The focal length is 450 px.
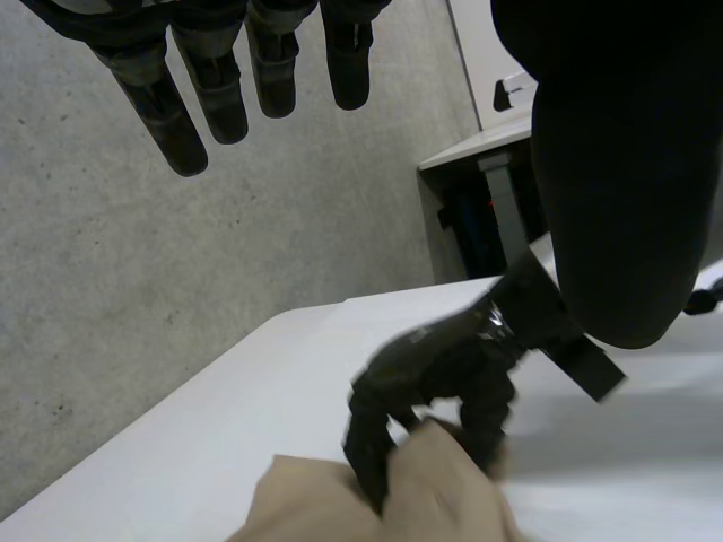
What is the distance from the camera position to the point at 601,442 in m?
0.321

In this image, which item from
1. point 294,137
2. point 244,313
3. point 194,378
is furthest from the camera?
point 294,137

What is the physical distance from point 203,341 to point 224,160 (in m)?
0.364

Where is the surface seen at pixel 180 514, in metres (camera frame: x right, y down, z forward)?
(-0.168, 0.220, 0.404)

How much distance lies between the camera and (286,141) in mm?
1070

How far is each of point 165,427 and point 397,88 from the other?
147.4 centimetres

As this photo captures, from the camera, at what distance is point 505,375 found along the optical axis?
0.272m

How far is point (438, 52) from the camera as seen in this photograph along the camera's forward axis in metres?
2.180

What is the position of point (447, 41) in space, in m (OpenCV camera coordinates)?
(0.452, -1.241, 2.338)

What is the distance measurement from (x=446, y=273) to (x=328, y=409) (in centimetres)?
140.3

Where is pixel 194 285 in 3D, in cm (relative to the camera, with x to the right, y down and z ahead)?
(-29.9, 1.8, 79.0)

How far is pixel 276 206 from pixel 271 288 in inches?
7.54

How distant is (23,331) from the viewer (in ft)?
1.836

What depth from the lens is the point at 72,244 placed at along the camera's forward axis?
0.626 m

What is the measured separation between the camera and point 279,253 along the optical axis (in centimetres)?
99.0

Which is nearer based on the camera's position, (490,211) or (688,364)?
(688,364)

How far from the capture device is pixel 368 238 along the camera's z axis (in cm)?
133.2

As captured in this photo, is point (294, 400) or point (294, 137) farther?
point (294, 137)

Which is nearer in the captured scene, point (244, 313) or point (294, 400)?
point (294, 400)

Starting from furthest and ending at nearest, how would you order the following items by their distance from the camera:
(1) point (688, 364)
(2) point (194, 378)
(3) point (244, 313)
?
(3) point (244, 313)
(2) point (194, 378)
(1) point (688, 364)

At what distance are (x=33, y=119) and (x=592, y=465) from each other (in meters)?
0.767

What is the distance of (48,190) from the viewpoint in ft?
1.994

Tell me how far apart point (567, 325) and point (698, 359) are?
0.644ft
